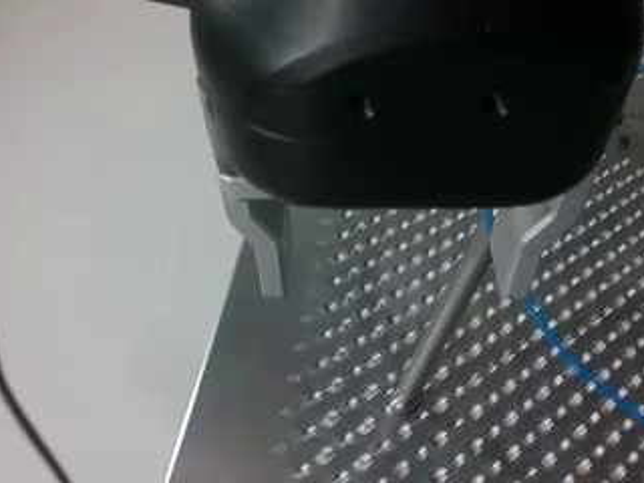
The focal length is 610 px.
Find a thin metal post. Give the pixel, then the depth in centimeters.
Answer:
(441, 318), 27.2 centimeters

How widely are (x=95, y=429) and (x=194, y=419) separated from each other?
0.048 m

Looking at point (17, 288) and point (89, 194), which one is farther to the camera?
point (89, 194)

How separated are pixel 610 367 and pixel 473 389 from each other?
0.309 feet

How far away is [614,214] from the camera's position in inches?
18.09

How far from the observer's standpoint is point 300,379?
1.110ft

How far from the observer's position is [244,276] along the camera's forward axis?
378 millimetres

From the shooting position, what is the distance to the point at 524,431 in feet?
1.099

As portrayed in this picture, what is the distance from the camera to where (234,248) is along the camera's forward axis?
39.3 cm

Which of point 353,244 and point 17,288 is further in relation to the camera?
point 353,244

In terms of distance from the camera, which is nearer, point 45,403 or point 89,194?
point 45,403

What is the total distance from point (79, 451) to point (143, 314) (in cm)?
8.2

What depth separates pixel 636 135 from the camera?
0.529 m

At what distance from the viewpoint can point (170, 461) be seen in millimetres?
302

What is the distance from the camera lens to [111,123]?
1.484 ft

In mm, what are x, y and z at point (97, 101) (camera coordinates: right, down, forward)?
(-166, -103, 466)

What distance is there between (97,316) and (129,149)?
0.138 m

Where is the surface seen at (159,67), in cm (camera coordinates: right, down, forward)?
(-12.9, -13.9, 50.2)
